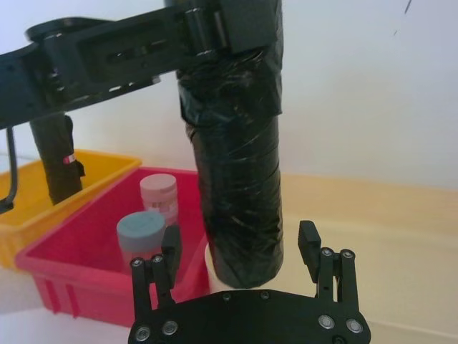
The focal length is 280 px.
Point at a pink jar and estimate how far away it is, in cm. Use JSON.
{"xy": [158, 192], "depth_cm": 37.1}
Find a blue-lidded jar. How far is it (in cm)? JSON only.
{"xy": [141, 228], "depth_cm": 28.7}
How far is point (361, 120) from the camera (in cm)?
42.3
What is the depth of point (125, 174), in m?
0.447
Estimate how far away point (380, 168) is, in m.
0.443
